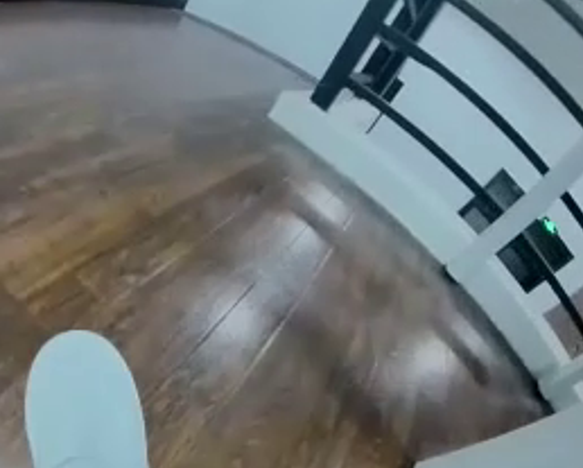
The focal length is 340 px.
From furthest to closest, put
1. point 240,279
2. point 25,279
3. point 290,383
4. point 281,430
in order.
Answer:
point 240,279 > point 290,383 > point 281,430 > point 25,279

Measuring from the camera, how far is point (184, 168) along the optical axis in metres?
0.67

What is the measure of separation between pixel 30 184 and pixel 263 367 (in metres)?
0.46

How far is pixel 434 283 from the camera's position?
979mm

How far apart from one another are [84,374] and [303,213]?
0.59 meters

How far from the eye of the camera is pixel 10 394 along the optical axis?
0.777 feet

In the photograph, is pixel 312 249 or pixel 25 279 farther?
pixel 312 249

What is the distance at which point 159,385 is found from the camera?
0.35 m

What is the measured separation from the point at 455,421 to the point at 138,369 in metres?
0.65

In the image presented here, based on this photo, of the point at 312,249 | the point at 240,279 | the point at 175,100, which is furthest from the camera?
the point at 175,100

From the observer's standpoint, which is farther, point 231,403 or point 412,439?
point 412,439

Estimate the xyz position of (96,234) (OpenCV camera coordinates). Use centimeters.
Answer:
(-27.1, -1.5, 44.8)

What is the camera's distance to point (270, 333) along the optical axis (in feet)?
1.67

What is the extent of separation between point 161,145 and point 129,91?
0.789 feet

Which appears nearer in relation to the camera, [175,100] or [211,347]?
[211,347]

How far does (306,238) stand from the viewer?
0.74m

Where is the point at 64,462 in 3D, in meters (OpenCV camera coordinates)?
(-0.204, 0.211, 0.222)

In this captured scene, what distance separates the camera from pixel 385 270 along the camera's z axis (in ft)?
2.78

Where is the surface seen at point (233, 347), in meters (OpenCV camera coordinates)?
(-0.072, 0.151, 0.452)

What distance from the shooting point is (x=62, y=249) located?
39.7cm

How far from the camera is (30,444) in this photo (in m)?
0.22

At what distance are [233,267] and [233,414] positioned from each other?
24.4 cm

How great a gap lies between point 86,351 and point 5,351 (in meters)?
0.10
